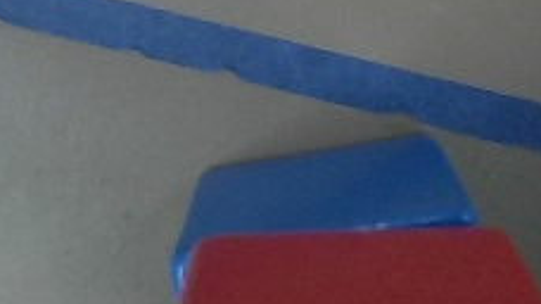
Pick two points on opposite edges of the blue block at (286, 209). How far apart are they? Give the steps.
Physical size ~ 4.9 cm
Edge pixels: (180, 234), (451, 171)
Size in the image = sqrt((451 - 180)**2 + (234 - 171)**2) = 278 px
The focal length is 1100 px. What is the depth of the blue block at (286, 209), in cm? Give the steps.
Distance = focal length * physical size / size in the image = 1100 * 4.9 / 278 = 19.4 cm
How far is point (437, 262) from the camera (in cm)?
16.2
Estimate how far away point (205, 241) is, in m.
0.176
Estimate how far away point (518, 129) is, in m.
0.219
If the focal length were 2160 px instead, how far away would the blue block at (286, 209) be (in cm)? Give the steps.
Distance = focal length * physical size / size in the image = 2160 * 4.9 / 278 = 38.1 cm
